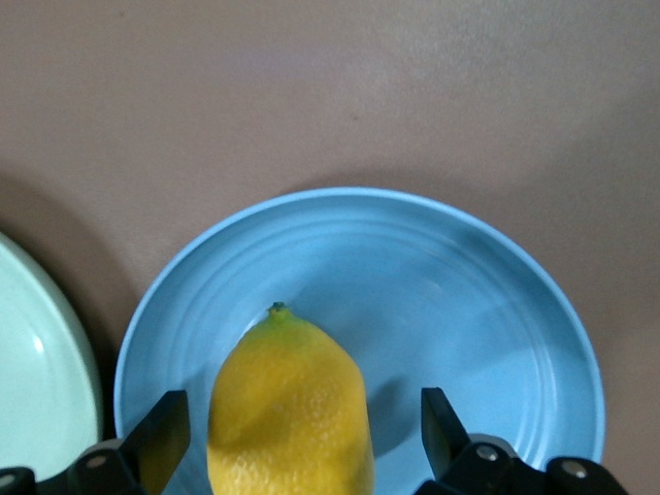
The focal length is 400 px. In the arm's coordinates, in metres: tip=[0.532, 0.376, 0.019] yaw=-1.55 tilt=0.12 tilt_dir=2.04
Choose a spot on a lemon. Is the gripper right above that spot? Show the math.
Lemon: pixel (290, 423)
Where the gripper would land: (306, 394)
Offset right in the image ≈ 0.001 m
Offset up in the image ≈ 0.013 m (as if seen from straight overhead; perspective puts the point's pixel below the landing spot)
Image right, in the arm's axes = (cos(yaw), sin(yaw)) = (cos(-1.55), sin(-1.55)) = (0.021, -1.000)
Image up, in the arm's axes = (-sin(yaw), cos(yaw)) = (1.000, 0.021)
Move = offset right × image right + offset up × image up = 0.001 × (0.021, -1.000) + 0.013 × (1.000, 0.021) = (0.013, -0.001) m
Target = tip + move = (0.532, 0.376) + (0.013, -0.001) = (0.545, 0.375) m
Length of the move = √(0.013² + (-0.001)²) = 0.013 m
Lined up (within 0.02 m)? 0.013 < 0.02, so yes
